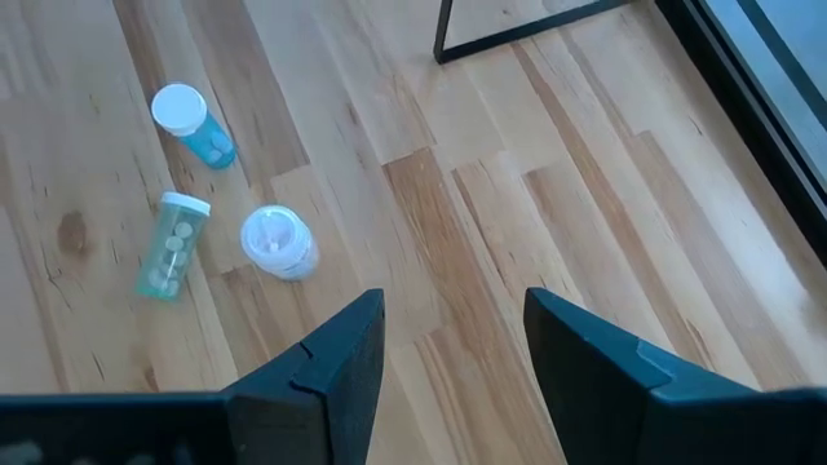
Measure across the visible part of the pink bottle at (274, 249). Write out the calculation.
Real size ≈ 3.2 cm
Endpoints: (258, 267), (302, 222)
Apparent size = √((302 − 258)² + (267 − 222)²) = 63 px
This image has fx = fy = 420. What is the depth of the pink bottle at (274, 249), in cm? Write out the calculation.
Distance = focal length × real size / apparent size = 420 × 3.2 / 63 = 21.3 cm
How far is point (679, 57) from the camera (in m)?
0.34
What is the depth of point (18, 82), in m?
0.28
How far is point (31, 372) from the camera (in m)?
0.24
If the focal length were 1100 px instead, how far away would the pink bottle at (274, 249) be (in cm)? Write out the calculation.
Distance = focal length × real size / apparent size = 1100 × 3.2 / 63 = 55.9 cm
